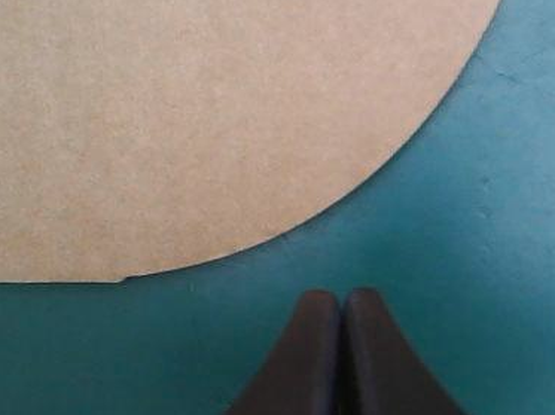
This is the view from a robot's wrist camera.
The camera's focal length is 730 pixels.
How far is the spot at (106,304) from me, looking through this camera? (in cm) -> 17.4
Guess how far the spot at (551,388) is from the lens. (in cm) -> 15.9
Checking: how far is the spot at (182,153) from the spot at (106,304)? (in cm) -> 3.9
